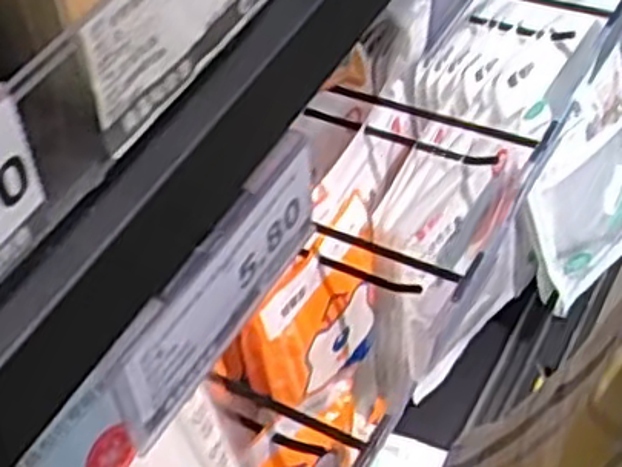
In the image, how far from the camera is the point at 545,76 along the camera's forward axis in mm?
851

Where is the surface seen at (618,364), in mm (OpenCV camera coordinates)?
(98, 42, 317)

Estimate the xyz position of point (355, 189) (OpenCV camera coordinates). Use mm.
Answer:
(38, -38, 840)

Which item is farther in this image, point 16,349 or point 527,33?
point 527,33

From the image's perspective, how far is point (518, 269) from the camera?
0.952 meters

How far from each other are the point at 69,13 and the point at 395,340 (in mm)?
734

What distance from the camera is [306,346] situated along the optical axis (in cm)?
72.8

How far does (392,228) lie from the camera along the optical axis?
2.445ft

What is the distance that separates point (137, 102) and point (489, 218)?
2.059 feet

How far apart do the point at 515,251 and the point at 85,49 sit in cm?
77.6

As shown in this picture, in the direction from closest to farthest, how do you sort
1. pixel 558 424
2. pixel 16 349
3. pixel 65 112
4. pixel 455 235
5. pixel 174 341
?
pixel 16 349 → pixel 65 112 → pixel 174 341 → pixel 558 424 → pixel 455 235

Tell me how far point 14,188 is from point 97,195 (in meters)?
0.028

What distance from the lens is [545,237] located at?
3.003ft

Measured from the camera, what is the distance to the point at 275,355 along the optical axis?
725 mm

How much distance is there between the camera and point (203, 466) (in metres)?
0.515

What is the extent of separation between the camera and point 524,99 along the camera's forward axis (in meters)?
0.832

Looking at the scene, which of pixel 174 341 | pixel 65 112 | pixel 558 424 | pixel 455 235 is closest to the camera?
pixel 65 112

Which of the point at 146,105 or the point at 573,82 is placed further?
the point at 573,82

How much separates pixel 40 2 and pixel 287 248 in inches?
5.09

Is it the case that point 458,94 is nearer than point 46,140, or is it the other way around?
point 46,140

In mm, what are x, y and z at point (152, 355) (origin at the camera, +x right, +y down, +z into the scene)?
(-43, 33, 266)

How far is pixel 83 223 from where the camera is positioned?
0.221 meters

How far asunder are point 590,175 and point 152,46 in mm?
746
